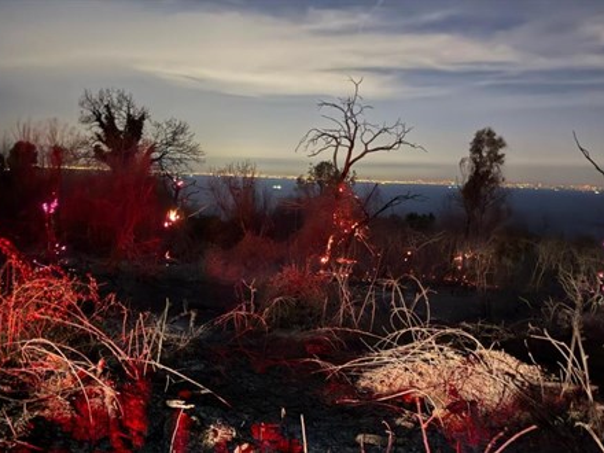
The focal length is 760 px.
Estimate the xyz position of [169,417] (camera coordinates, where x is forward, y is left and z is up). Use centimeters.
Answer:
(622, 108, -157)

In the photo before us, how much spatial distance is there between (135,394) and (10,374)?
40.7 inches

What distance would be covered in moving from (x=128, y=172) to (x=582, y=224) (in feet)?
153

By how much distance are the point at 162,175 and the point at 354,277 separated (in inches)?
675

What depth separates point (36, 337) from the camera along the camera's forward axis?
7.18 m

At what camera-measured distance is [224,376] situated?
26.0 feet

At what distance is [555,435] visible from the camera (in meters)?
6.80

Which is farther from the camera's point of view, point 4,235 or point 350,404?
point 4,235

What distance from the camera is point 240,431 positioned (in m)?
6.20

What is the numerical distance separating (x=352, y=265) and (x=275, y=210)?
495 inches

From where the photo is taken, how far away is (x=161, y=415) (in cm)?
626

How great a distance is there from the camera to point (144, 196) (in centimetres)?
2513

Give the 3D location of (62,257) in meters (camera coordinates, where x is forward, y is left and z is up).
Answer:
(21.86, 6.89, -0.89)

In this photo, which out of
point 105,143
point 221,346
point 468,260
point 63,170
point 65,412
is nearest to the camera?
point 65,412

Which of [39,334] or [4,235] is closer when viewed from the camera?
[39,334]

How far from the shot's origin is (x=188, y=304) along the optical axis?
54.0ft

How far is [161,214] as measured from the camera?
27.6 metres

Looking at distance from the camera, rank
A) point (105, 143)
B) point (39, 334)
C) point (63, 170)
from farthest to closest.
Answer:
point (105, 143) > point (63, 170) > point (39, 334)

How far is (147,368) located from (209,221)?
22268 millimetres

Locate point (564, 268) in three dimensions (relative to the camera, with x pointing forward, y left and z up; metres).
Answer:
(22.91, -7.91, -1.26)

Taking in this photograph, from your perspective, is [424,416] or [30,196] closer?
[424,416]

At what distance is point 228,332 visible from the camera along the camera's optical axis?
10873mm

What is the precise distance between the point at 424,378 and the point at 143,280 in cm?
1363
